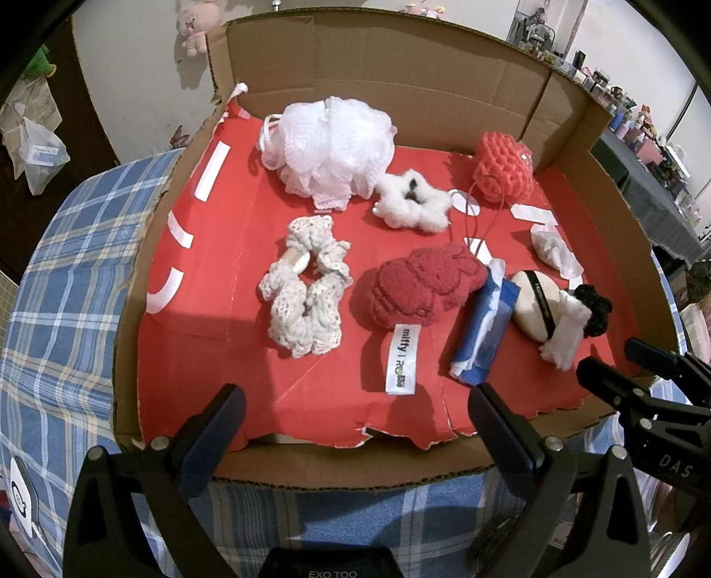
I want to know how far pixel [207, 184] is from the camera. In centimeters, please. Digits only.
14.5
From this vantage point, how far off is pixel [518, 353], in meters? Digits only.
0.155
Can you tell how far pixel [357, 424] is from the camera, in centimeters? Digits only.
12.4
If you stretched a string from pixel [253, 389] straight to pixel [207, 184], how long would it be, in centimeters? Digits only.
13.0
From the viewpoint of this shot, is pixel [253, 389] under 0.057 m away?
no
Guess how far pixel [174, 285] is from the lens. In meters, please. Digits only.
0.119
